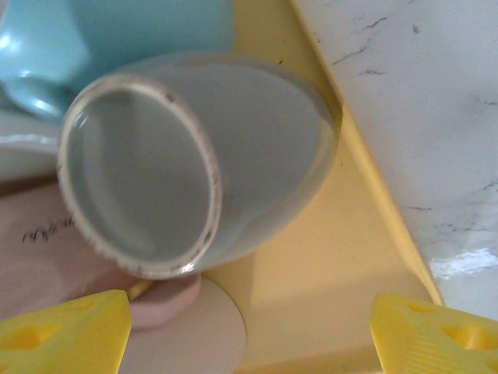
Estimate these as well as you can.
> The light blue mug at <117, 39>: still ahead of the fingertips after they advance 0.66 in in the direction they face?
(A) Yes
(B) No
(A) Yes
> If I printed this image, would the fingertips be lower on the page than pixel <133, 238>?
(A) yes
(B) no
(A) yes
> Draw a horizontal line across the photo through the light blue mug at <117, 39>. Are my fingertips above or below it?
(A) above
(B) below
(B) below
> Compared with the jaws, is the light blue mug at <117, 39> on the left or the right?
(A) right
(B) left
(B) left
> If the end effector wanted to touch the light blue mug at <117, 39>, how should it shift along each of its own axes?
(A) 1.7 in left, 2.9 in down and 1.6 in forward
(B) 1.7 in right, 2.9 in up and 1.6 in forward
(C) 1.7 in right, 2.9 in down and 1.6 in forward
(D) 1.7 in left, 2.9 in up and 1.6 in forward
(D) 1.7 in left, 2.9 in up and 1.6 in forward
